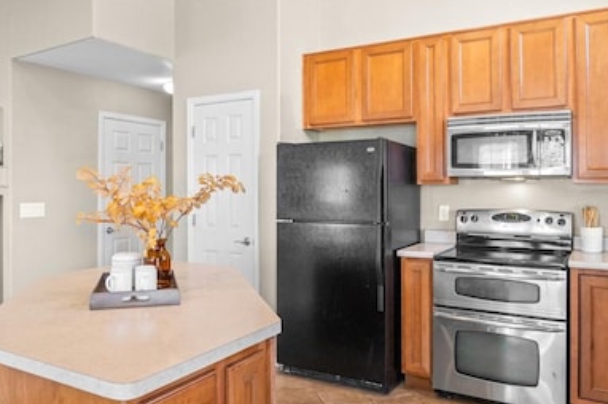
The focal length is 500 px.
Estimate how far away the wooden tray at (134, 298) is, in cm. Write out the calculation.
Edge pixels: (90, 296), (180, 290)
Actual size ≈ 30.9 cm
Size in pixels = √((180 - 90)² + (296 - 290)²) = 90 px
Depth = focal length · actual size / size in pixels = 500 · 30.9 / 90 = 171.7 cm
